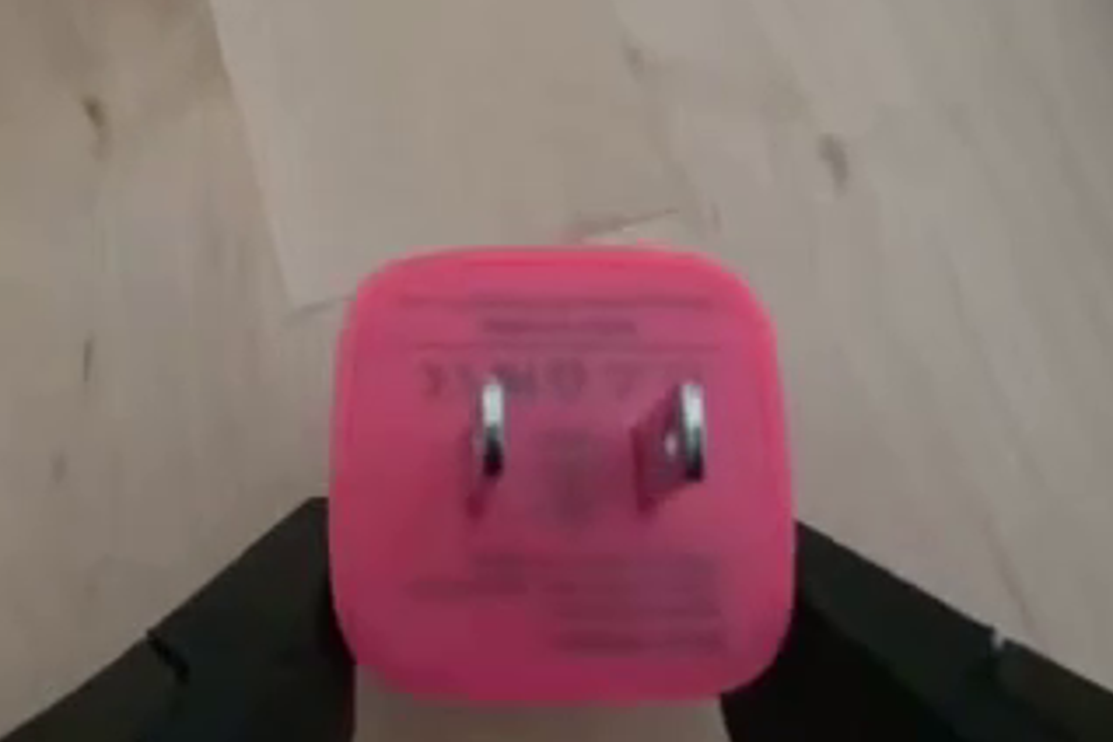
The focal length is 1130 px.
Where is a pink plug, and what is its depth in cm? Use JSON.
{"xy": [561, 474], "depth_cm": 8.0}
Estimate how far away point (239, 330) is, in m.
0.129
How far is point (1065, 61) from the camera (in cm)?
13.6
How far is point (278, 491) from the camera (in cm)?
12.4
